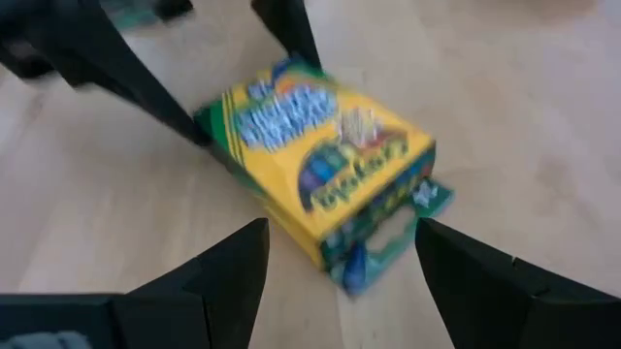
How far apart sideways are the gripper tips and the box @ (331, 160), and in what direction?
2 mm to the left
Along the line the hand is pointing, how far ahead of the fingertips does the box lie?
36 mm
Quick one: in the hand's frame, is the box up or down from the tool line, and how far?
14 mm up
